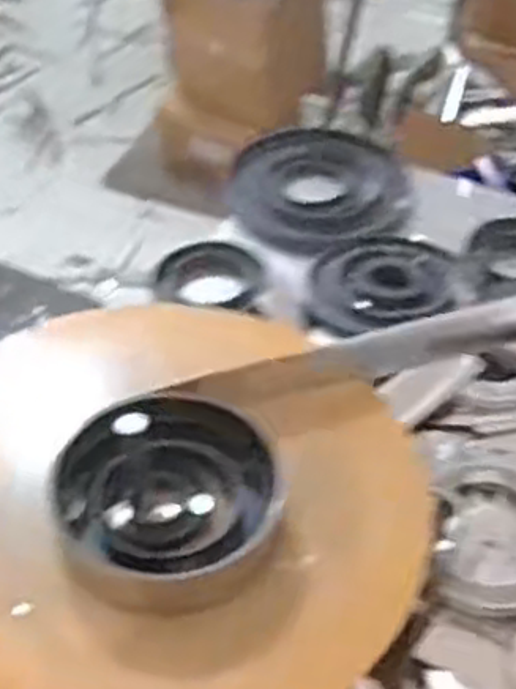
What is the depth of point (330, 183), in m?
1.009
